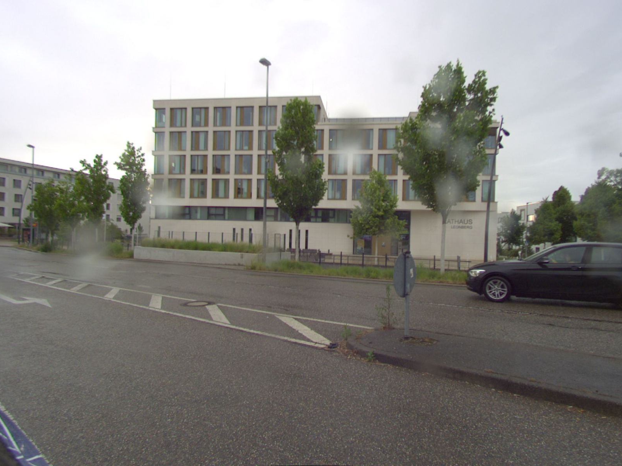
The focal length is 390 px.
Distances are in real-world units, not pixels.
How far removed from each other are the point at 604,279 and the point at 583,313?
0.97 metres

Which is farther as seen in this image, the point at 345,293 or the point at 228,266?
the point at 228,266

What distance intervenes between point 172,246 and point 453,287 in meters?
16.4

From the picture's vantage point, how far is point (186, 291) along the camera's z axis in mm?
11058

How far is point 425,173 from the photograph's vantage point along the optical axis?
14.4 m

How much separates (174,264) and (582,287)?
61.2 ft

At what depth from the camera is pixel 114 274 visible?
16073mm

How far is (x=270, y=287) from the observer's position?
1217 centimetres

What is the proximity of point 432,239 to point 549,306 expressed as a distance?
44.0 meters

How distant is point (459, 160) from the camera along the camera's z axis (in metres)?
14.0

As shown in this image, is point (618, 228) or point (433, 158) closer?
point (433, 158)

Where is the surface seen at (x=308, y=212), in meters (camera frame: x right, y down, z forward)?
(-0.13, -0.96, 18.30)

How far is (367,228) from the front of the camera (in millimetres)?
27730

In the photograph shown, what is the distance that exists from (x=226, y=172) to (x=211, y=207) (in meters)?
5.08

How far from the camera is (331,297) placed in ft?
33.2

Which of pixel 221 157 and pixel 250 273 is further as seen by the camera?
pixel 221 157

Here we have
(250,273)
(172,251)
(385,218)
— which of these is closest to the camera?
(250,273)

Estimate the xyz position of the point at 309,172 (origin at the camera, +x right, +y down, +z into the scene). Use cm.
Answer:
(-6, -269, 1770)

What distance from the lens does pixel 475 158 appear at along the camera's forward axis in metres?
15.3

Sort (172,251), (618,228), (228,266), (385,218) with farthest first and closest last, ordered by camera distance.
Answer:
(618,228) > (385,218) > (172,251) > (228,266)

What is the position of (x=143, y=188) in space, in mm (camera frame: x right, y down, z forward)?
(-11088, -2860, 25618)

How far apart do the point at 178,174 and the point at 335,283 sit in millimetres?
47227

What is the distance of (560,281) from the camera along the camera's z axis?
8413 mm
